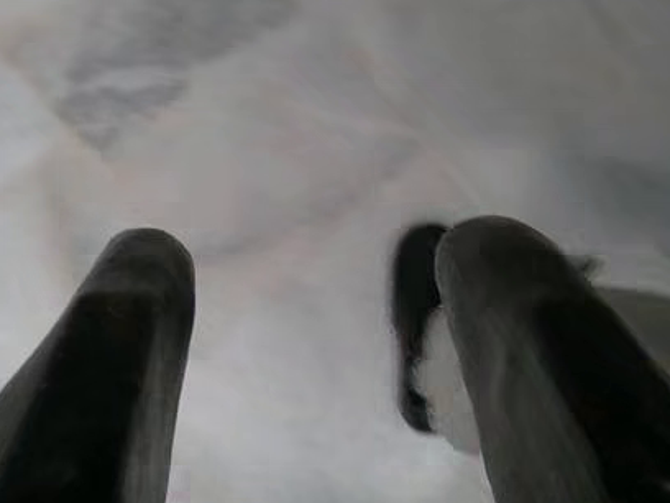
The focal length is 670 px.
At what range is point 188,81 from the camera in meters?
0.646

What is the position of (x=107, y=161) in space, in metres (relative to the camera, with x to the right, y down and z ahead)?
(-0.236, -0.092, 0.664)

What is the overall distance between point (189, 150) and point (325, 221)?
154 millimetres

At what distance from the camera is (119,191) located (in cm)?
66.6

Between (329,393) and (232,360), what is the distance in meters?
0.102

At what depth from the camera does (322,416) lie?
0.663 meters

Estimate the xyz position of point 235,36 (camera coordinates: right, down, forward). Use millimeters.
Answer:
(-99, -211, 640)

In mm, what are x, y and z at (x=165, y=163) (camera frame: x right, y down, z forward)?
(-173, -89, 657)

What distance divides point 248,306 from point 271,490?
187 millimetres

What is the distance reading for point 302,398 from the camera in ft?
2.177

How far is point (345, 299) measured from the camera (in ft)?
2.146

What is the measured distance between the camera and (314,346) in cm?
65.9

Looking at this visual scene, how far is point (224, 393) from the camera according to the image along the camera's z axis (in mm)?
672

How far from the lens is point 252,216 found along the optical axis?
2.156ft

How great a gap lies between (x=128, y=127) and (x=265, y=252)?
18.9 cm

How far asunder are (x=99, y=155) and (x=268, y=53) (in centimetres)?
20.3

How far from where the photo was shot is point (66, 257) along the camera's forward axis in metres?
0.678

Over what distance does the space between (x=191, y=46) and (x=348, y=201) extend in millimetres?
220
